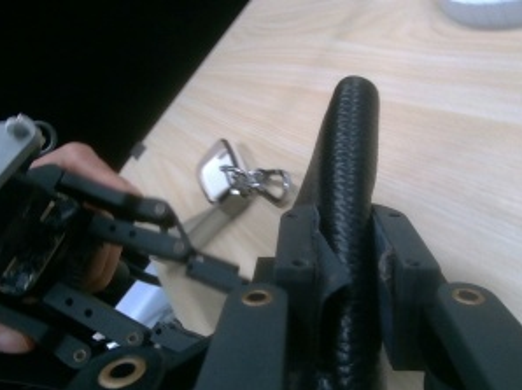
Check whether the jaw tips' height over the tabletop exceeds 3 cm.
yep
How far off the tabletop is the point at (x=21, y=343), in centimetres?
roughly 8 cm
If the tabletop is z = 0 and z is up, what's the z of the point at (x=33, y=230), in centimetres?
roughly 10 cm
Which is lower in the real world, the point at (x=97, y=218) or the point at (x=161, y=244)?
the point at (x=161, y=244)
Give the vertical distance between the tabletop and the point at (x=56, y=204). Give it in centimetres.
roughly 10 cm
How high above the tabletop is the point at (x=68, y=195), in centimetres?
roughly 10 cm
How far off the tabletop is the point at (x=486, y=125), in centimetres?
roughly 0 cm
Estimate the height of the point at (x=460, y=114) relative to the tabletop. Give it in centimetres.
roughly 0 cm
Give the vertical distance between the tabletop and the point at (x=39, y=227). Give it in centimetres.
roughly 10 cm
